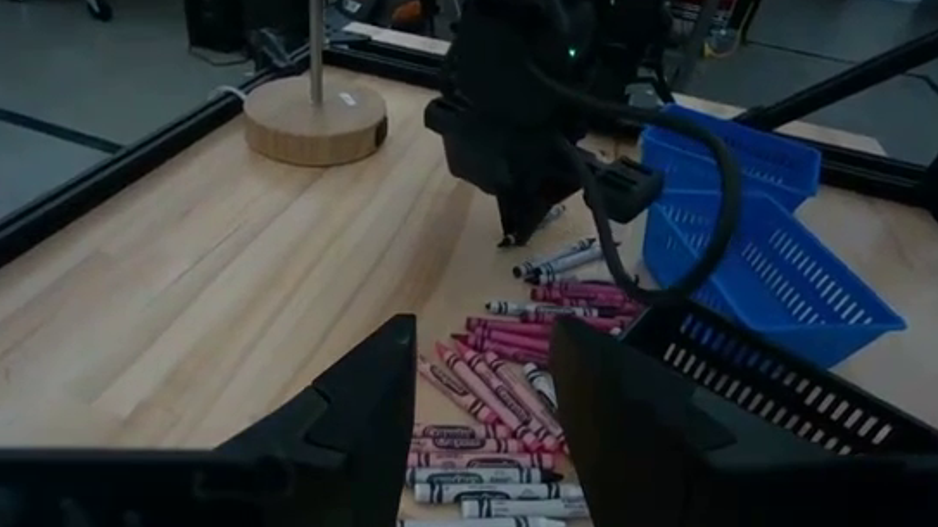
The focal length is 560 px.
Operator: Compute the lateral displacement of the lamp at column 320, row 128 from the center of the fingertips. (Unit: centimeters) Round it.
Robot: Left 12 cm.
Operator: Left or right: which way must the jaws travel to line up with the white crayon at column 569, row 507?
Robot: Right.
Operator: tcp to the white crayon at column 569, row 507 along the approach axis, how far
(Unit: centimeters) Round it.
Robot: About 12 cm.
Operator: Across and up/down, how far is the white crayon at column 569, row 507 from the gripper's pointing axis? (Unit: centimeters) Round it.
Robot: Right 6 cm; down 17 cm.
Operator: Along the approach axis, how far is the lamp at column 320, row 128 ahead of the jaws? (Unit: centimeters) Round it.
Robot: About 43 cm.
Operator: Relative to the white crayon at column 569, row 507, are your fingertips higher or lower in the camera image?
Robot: Higher.
